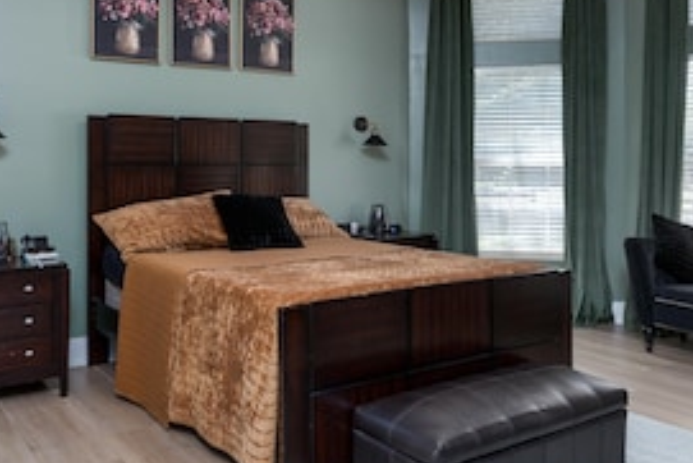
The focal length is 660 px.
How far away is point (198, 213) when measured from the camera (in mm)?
3916

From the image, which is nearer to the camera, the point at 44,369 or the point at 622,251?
the point at 44,369

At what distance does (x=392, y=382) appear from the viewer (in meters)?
2.71

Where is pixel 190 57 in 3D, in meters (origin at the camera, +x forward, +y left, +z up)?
(4.37, 1.09, 1.21)

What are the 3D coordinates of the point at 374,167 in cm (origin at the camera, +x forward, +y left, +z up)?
(551, -19, 55)

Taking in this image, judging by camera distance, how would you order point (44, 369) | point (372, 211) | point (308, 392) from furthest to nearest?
point (372, 211), point (44, 369), point (308, 392)

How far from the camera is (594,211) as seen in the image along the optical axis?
544cm

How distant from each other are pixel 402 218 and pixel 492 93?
4.18 feet

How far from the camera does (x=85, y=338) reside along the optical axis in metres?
4.00

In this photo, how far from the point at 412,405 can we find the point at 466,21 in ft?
12.6

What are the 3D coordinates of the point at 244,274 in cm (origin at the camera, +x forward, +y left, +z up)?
(288, 47, -18)

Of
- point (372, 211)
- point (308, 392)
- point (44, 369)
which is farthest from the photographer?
point (372, 211)

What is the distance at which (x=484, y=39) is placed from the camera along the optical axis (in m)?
5.56

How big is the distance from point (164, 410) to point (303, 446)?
3.05 ft

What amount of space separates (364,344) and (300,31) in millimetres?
3063

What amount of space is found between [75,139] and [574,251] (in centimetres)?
385

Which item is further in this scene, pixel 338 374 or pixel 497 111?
pixel 497 111

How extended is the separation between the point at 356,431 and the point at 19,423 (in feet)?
5.68

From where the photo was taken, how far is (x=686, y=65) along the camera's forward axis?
16.6 feet

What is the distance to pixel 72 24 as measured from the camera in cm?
386

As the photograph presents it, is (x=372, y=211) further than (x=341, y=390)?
Yes

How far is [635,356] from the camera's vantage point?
4666mm

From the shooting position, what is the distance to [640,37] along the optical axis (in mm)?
5328
